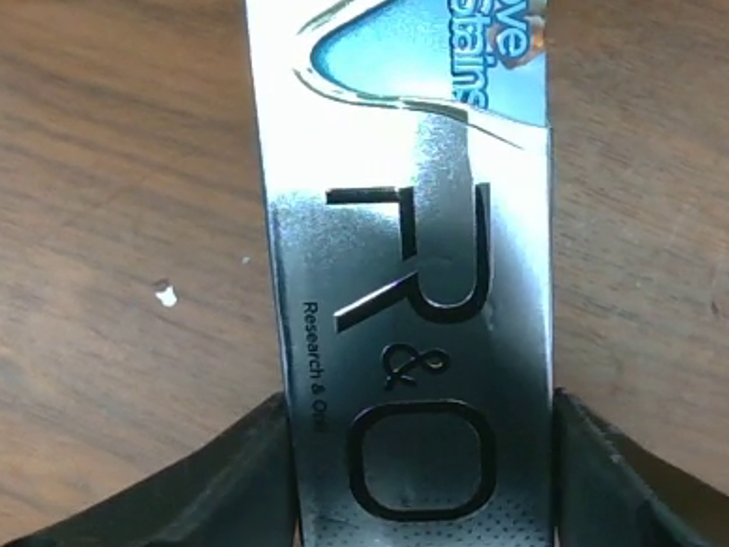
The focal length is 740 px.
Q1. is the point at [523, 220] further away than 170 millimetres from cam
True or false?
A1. false

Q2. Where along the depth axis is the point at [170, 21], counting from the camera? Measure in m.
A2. The depth is 0.177 metres.

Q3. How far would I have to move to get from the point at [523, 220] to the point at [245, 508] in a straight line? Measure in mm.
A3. It's about 62 millimetres.

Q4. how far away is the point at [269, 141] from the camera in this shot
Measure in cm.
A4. It's 12.2 centimetres away.

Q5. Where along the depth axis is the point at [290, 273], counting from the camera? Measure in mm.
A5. Depth: 125 millimetres.

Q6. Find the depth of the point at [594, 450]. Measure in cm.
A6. 10.9 centimetres or so.

